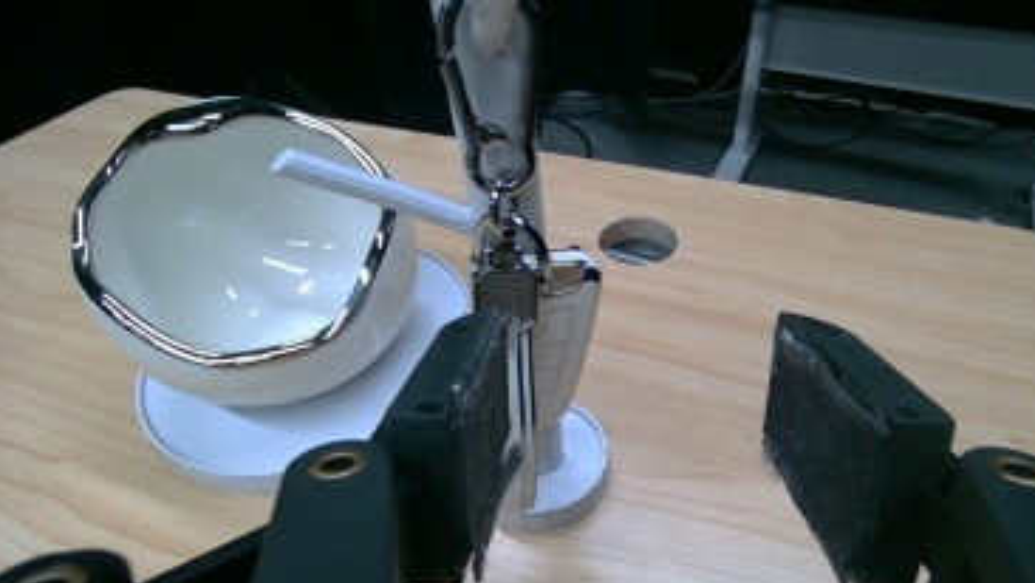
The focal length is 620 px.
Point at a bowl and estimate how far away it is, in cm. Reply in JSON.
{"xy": [247, 270], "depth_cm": 30.7}
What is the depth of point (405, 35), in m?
1.329
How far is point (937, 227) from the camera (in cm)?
38.6
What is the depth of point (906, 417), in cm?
7.2
